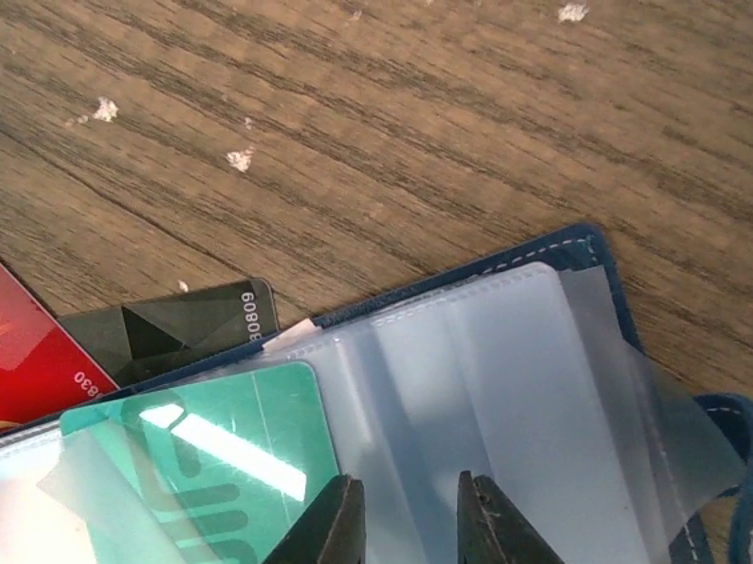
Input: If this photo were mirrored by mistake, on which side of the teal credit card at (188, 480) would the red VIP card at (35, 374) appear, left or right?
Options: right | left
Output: right
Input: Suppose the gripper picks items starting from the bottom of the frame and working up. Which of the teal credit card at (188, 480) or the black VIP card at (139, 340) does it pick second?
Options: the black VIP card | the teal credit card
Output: the black VIP card
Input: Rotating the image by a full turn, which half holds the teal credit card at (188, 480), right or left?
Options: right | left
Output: left
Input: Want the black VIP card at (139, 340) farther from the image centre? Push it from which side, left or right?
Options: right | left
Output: right
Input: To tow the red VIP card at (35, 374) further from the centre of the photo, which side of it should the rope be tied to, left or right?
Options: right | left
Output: left
